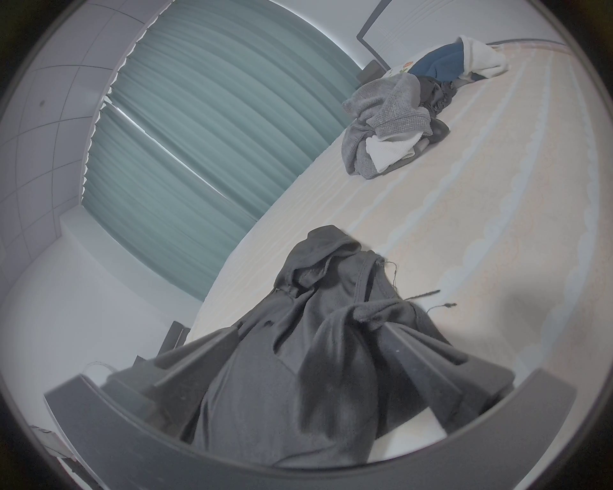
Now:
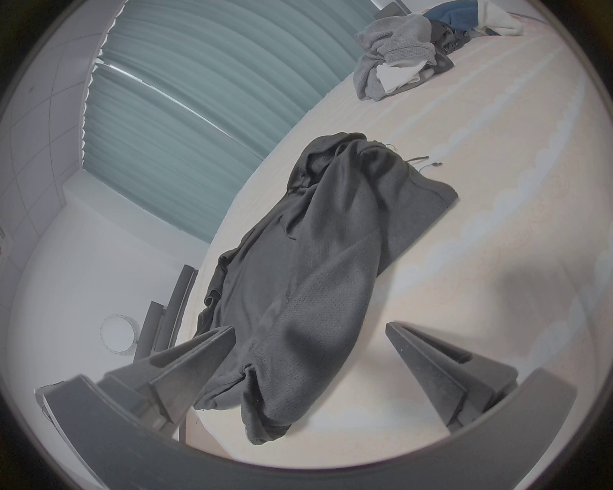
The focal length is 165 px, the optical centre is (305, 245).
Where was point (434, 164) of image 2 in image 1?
[446, 304]
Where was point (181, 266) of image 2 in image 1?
[170, 322]
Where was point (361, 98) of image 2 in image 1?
[350, 172]
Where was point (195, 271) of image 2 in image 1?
[185, 329]
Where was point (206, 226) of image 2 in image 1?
[198, 283]
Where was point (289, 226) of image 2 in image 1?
[276, 343]
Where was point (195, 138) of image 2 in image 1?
[191, 196]
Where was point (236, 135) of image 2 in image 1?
[230, 196]
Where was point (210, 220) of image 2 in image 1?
[202, 277]
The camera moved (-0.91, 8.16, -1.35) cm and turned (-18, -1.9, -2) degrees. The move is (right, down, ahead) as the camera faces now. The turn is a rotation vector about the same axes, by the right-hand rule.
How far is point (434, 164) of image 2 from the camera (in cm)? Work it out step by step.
Match in image 1: (446, 304)
Lens distortion: too large to triangulate
Estimated depth: about 10.9 cm
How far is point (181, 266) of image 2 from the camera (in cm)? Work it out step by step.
Match in image 1: (170, 322)
Lens distortion: too large to triangulate
Estimated depth: about 201.7 cm
